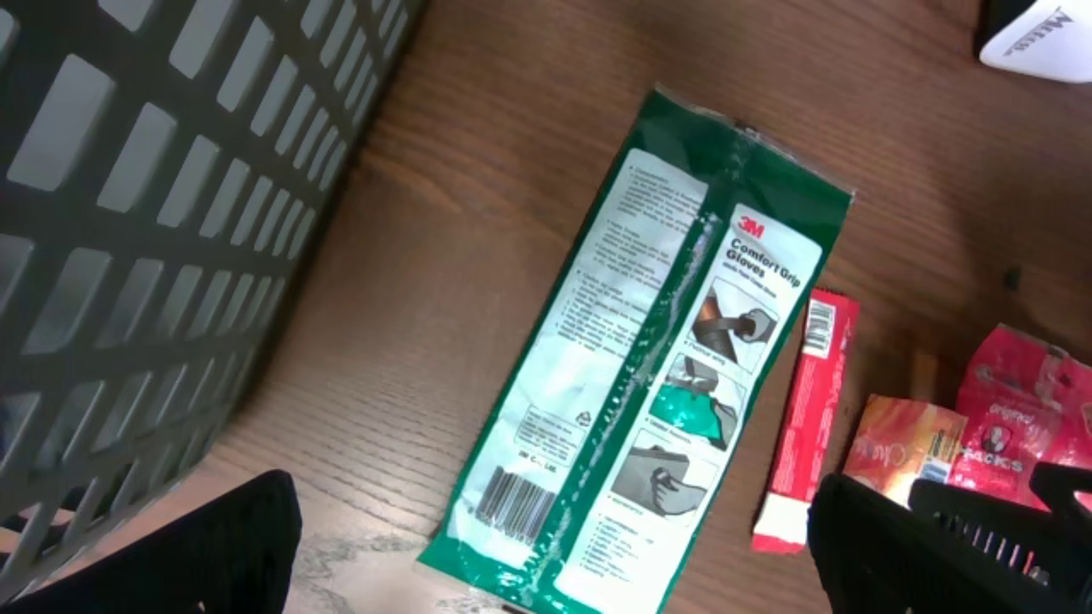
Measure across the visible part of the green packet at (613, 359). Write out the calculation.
True size ≈ 13.2 cm
Endpoints: (536, 322), (743, 423)
Size in the image = √((743 - 536)² + (423 - 322)²) = 230 px
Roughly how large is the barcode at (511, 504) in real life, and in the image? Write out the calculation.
True size ≈ 3.6 cm
Endpoints: (484, 491), (544, 521)
Size in the image = √((544 - 484)² + (521 - 491)²) = 67 px
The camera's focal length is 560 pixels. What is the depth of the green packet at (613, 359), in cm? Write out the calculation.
Distance = focal length × true size / size in the image = 560 × 13.2 / 230 = 32.1 cm
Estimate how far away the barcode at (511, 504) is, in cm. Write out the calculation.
Distance = focal length × true size / size in the image = 560 × 3.6 / 67 = 30.1 cm
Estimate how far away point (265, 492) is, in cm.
8.8
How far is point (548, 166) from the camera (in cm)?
32.5
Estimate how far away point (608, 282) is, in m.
0.313
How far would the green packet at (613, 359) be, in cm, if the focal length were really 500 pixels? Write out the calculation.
Distance = focal length × true size / size in the image = 500 × 13.2 / 230 = 28.7 cm
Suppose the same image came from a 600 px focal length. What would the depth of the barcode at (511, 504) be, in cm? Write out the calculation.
Distance = focal length × true size / size in the image = 600 × 3.6 / 67 = 32.2 cm
